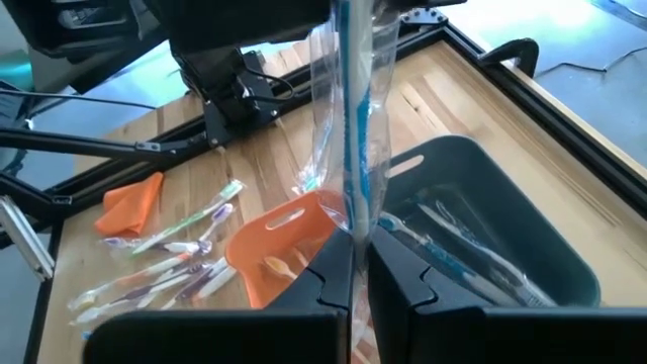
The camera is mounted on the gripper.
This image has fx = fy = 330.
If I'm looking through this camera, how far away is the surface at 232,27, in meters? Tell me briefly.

The surface at 232,27 sits about 0.092 metres away.

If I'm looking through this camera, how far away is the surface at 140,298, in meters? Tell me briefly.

The surface at 140,298 sits about 0.428 metres away.

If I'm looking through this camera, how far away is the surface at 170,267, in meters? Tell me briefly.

The surface at 170,267 sits about 0.436 metres away.

